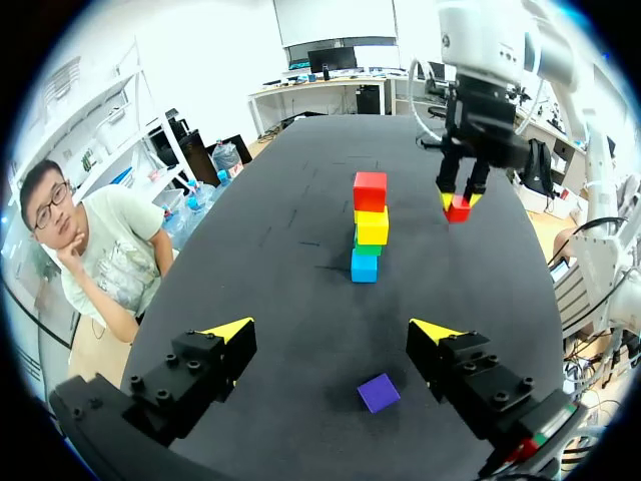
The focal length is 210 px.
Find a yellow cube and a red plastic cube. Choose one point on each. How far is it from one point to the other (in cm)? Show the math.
Yellow cube: pixel (373, 224), depth ~ 20.2 cm
Red plastic cube: pixel (457, 214), depth ~ 26.5 cm
Offset in the image plane ~ 14.5 cm
Depth offset = 26.5 - 20.2 = 6.3 cm
Distance = sqrt(offset in the image plane**2 + depth offset**2) = sqrt(14.5**2 + 6.3**2) = 15.8 cm
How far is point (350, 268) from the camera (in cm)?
27.7
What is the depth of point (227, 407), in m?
0.169
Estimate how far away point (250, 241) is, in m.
0.332
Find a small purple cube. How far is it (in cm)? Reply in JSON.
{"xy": [379, 393], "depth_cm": 15.4}
